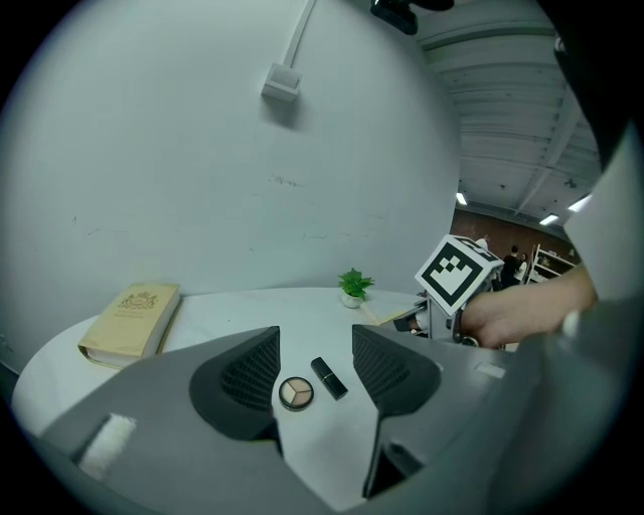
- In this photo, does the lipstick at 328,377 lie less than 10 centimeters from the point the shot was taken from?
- No
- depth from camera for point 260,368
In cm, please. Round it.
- About 7 centimeters
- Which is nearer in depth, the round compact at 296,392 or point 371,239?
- The round compact at 296,392
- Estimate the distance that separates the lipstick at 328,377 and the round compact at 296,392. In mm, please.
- About 54 millimeters
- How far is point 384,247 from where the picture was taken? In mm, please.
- About 730 millimeters
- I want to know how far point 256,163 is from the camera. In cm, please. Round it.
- About 33 centimeters
